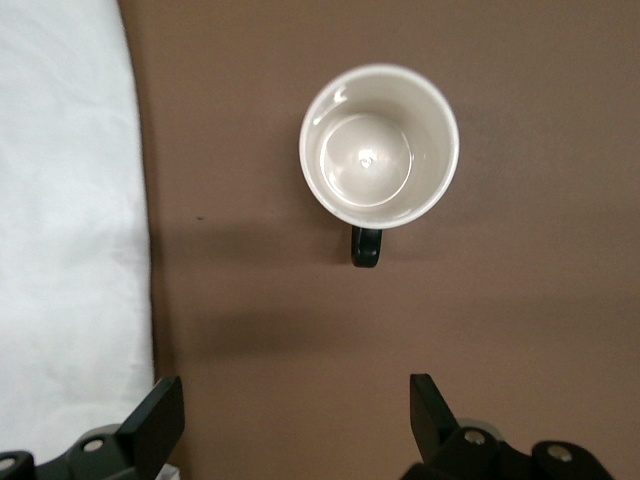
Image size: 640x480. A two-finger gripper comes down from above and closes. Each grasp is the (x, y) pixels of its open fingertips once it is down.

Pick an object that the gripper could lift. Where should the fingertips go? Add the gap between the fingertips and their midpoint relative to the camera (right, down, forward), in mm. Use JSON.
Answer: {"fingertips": [[275, 172], [349, 177]], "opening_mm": 50, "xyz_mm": [-7, -45, 265]}

